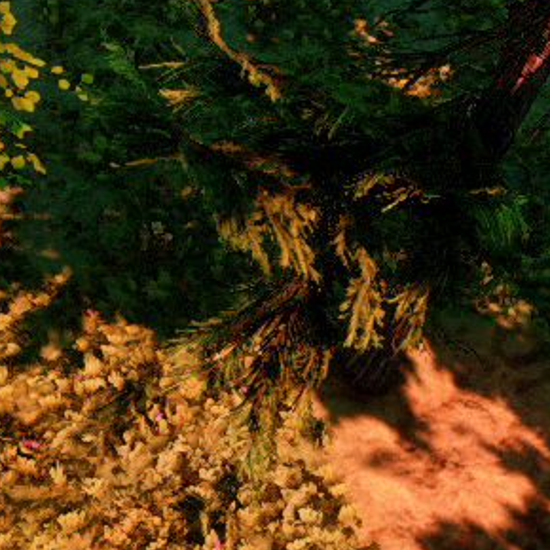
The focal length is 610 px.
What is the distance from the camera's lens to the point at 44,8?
11955 millimetres

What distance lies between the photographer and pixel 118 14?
12.4m

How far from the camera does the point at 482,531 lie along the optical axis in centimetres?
681

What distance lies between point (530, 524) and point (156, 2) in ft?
37.4

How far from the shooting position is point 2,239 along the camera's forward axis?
9.09 m

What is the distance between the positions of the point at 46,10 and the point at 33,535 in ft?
33.4

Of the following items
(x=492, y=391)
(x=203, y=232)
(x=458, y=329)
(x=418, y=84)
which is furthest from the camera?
(x=418, y=84)

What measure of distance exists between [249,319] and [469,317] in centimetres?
638

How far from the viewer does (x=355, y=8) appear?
13.0m

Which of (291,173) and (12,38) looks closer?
(291,173)

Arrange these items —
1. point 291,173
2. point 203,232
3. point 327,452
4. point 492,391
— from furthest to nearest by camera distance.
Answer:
point 203,232, point 492,391, point 327,452, point 291,173

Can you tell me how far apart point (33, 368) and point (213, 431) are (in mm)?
2603

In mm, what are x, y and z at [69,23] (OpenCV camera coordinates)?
(-4205, -5037, 12234)

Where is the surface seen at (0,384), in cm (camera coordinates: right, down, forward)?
(-351, 140, 736)

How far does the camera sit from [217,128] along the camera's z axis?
435 inches

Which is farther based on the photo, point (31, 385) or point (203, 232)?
point (203, 232)

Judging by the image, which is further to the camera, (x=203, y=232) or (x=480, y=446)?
(x=203, y=232)

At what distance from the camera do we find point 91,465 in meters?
6.63

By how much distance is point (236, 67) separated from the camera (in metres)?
3.56

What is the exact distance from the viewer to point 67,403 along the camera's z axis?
7.33 meters

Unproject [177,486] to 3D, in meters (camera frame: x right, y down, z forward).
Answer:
(-1.11, 2.37, 6.56)

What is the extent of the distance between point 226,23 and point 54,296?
22.8 ft

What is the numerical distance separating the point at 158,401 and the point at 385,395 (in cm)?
292
